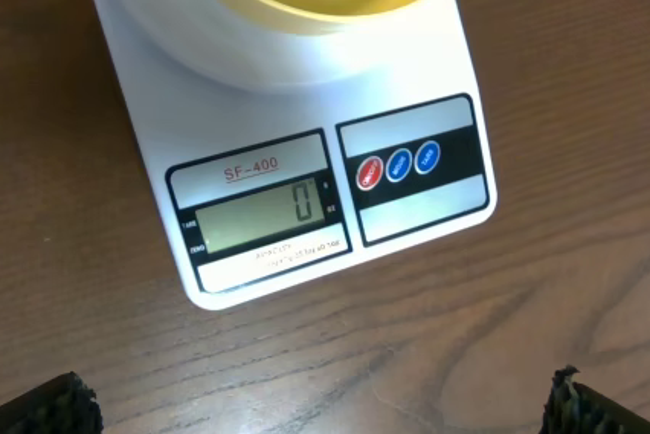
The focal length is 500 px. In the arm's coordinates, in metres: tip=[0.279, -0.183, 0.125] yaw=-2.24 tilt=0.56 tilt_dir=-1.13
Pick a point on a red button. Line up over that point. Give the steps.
Red button: pixel (373, 167)
Going straight down, the gripper lands at: (241, 319)
Gap right in the picture ≈ 0.053 m
Gap up in the picture ≈ 0.069 m
Picture right, in the arm's axes = (cos(yaw), sin(yaw)) = (cos(-2.24), sin(-2.24)) = (-0.620, -0.784)
Picture up, in the arm's axes = (-sin(yaw), cos(yaw)) = (0.784, -0.620)
Move = gap right × picture right + gap up × picture up = 0.053 × (-0.620, -0.784) + 0.069 × (0.784, -0.620) = (0.021, -0.084) m
Goal = tip + move = (0.279, -0.183) + (0.021, -0.084) = (0.300, -0.267) m
Distance to move = √(0.021² + (-0.084)²) = 0.087 m
Lined up before the move (within 0.02 m)? 0.087 ≥ 0.02, so no
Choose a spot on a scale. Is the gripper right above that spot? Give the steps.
Scale: pixel (312, 133)
Going straight down, the gripper lands at: (241, 319)
Gap right in the picture ≈ 0.025 m
Gap up in the picture ≈ 0.081 m
Picture right, in the arm's axes = (cos(yaw), sin(yaw)) = (cos(-2.24), sin(-2.24)) = (-0.620, -0.784)
Picture up, in the arm's axes = (-sin(yaw), cos(yaw)) = (0.784, -0.620)
Move = gap right × picture right + gap up × picture up = 0.025 × (-0.620, -0.784) + 0.081 × (0.784, -0.620) = (0.048, -0.070) m
Goal = tip + move = (0.279, -0.183) + (0.048, -0.070) = (0.327, -0.253) m
Distance to move = √(0.048² + (-0.070)²) = 0.085 m
Lined up (within 0.02 m)? 0.085 ≥ 0.02, so no
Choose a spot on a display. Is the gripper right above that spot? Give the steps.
Display: pixel (281, 210)
Going straight down, the gripper lands at: (241, 319)
Gap right in the picture ≈ 0.013 m
Gap up in the picture ≈ 0.048 m
Picture right, in the arm's axes = (cos(yaw), sin(yaw)) = (cos(-2.24), sin(-2.24)) = (-0.620, -0.784)
Picture up, in the arm's axes = (-sin(yaw), cos(yaw)) = (0.784, -0.620)
Move = gap right × picture right + gap up × picture up = 0.013 × (-0.620, -0.784) + 0.048 × (0.784, -0.620) = (0.030, -0.040) m
Goal = tip + move = (0.279, -0.183) + (0.030, -0.040) = (0.309, -0.223) m
Distance to move = √(0.030² + (-0.040)²) = 0.050 m
Lined up (within 0.02 m)? 0.050 ≥ 0.02, so no
